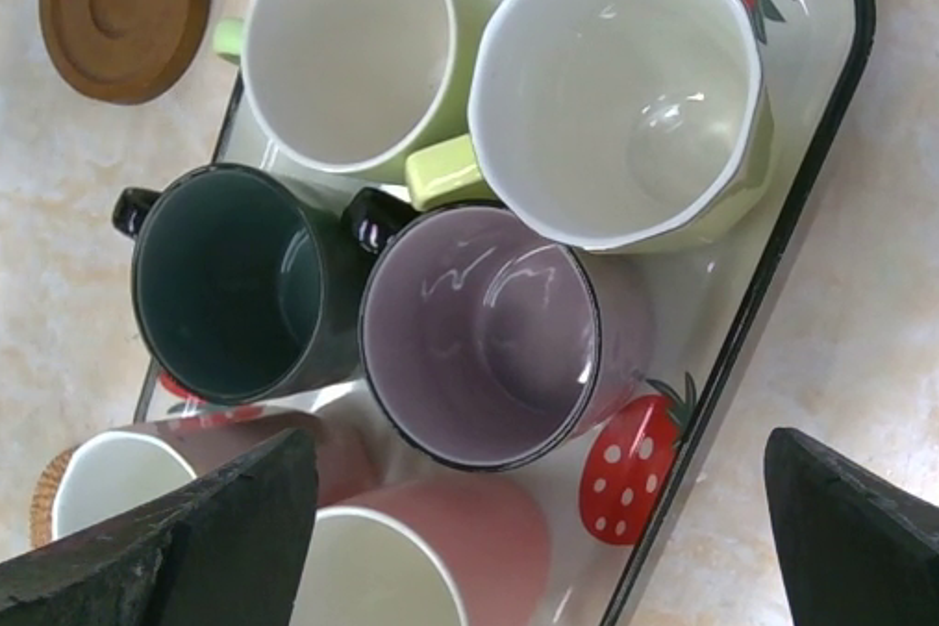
the strawberry-print tray near x=612, y=482 along-axis offset from fingertips: 9.0 cm
fingertip-to-purple cup near x=504, y=319 distance: 19.6 cm
the dark green mug near x=252, y=263 forward distance from tips along the tool axis: 17.2 cm
lateral move to align with the strawberry-print tray near x=612, y=482: right 2.5 cm
